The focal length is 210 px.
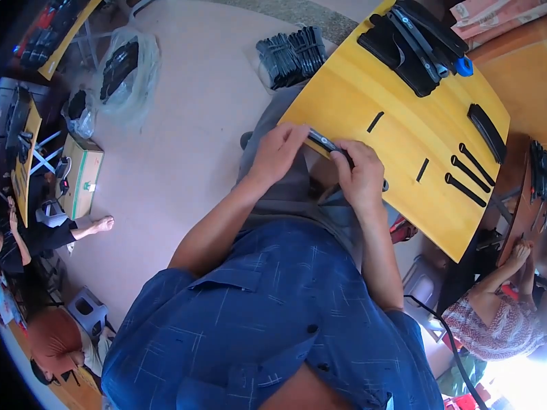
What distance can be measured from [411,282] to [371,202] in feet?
3.082

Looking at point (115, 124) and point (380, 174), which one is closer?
point (380, 174)

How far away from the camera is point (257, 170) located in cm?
34.4

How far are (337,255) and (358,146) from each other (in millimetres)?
195

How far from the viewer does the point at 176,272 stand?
312 mm

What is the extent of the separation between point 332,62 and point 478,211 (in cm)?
54.5

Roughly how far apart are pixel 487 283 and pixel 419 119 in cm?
60.7

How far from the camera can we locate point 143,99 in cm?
82.1

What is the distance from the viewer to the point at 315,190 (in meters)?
0.893

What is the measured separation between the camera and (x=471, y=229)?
0.385 meters

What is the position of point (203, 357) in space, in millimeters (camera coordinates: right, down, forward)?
(-66, 132, 142)

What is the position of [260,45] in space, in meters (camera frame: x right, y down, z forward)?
(-0.078, -0.651, 0.682)

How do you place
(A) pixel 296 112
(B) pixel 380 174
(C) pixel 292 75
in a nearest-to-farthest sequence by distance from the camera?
1. (B) pixel 380 174
2. (A) pixel 296 112
3. (C) pixel 292 75

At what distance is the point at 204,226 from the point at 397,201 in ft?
1.261

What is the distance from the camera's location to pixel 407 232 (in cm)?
87.6

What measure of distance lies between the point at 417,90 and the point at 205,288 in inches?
21.57

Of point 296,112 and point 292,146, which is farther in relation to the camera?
point 296,112

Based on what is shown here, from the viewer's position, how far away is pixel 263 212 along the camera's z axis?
1.698 feet

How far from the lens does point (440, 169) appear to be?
37.4 centimetres

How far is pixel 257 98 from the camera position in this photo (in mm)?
812

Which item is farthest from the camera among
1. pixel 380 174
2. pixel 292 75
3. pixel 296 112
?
pixel 292 75

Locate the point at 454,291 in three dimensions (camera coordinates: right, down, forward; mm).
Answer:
(743, 370, 583)
